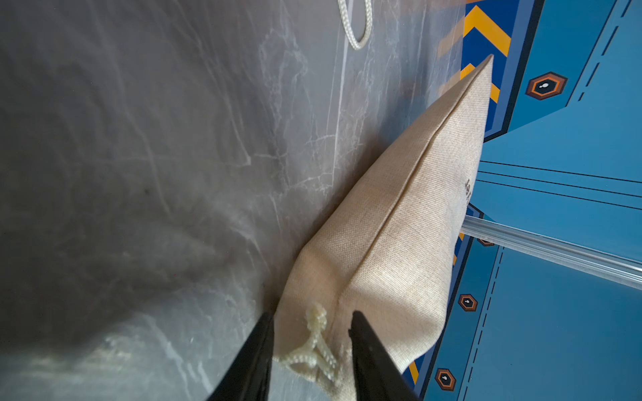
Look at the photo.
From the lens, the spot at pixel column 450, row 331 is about 62 centimeters away.
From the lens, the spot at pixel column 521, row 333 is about 57 centimeters away.
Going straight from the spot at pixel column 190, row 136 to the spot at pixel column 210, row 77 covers 2 centimeters.
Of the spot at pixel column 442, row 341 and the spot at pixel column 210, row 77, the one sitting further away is the spot at pixel column 442, row 341.
